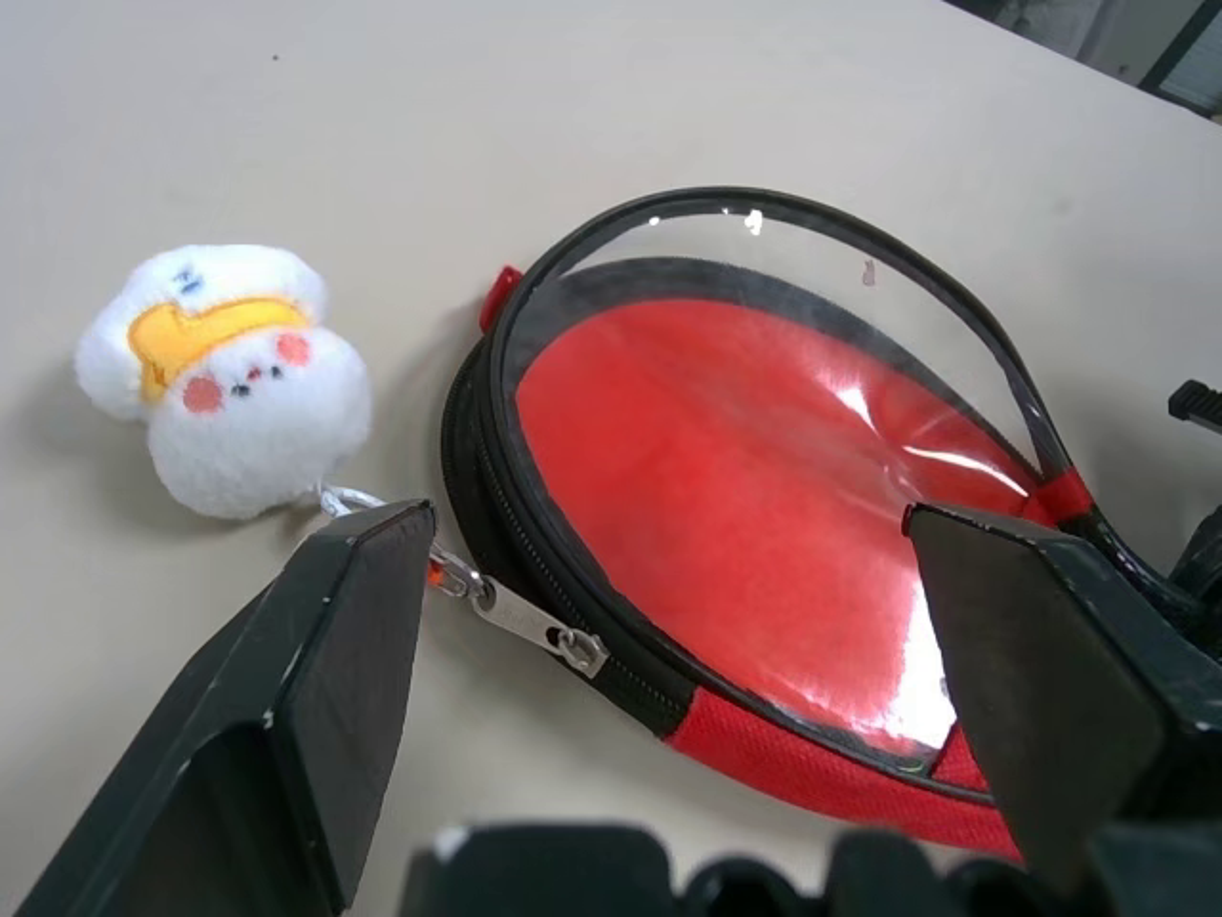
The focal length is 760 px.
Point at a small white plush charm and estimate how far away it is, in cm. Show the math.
Location: (214, 348)
Edge pixels: (144, 265), (323, 476)
Apparent size = √((323 - 144)² + (476 - 265)²) = 277 px
Real size ≈ 6.1 cm
Distance from the camera = focal length · real size / apparent size = 760 · 6.1 / 277 = 16.7 cm
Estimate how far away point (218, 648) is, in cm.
6.4
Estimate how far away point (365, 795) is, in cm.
7.3
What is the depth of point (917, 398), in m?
0.228
